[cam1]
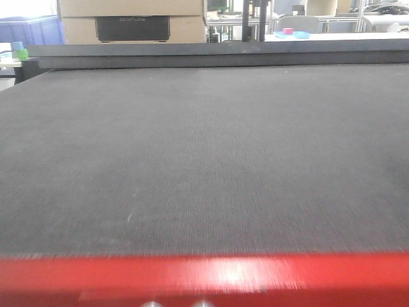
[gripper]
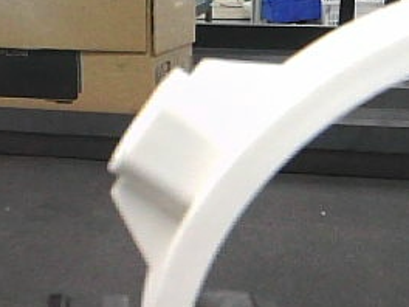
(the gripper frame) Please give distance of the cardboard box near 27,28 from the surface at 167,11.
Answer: About 19.8 cm.
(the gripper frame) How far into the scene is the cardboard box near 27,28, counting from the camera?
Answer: About 105.5 cm.
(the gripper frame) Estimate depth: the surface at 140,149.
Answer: About 9.4 cm.
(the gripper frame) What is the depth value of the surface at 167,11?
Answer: About 106.8 cm.
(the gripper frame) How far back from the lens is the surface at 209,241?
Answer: About 8.9 cm.
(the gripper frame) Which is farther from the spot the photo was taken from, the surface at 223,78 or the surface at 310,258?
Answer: The surface at 310,258.
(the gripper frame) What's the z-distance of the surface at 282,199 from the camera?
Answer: About 96.8 cm.
